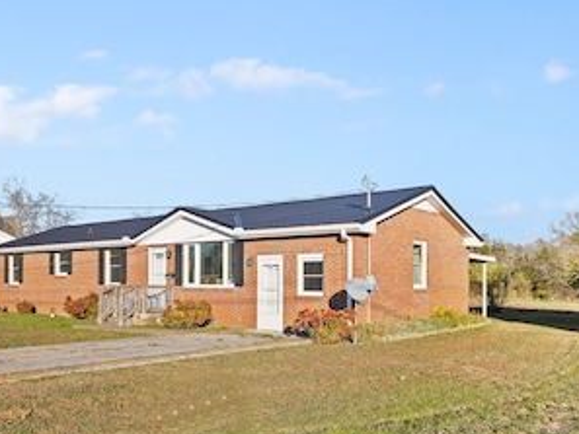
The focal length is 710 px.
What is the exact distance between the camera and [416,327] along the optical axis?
19332 millimetres

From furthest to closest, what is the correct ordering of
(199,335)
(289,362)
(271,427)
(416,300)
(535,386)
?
(416,300)
(199,335)
(289,362)
(535,386)
(271,427)

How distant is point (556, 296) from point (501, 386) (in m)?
34.1

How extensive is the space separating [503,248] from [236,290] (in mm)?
22155

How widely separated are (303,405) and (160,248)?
1627 centimetres

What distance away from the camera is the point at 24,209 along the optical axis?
66.6m

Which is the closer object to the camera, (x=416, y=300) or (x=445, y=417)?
(x=445, y=417)

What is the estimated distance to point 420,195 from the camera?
845 inches

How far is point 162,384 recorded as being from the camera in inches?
390

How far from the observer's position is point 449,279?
23.6 metres

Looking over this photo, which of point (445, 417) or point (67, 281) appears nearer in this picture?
point (445, 417)

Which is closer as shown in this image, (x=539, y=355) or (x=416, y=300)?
(x=539, y=355)

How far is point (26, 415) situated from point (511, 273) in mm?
35307

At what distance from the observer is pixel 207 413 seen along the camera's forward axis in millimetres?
7913

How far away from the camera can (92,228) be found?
30.4 metres

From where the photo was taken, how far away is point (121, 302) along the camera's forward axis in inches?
873

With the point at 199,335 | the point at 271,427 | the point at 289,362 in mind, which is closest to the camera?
the point at 271,427

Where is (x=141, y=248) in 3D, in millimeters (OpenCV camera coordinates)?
(-5213, 1121, 24559)

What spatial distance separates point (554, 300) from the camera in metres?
41.4

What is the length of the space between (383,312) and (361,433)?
1290 cm

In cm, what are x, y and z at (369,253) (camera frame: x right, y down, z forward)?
(216, 104, 1936)

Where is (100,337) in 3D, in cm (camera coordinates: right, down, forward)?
(-471, 302, 1717)

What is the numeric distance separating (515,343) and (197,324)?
30.7 ft
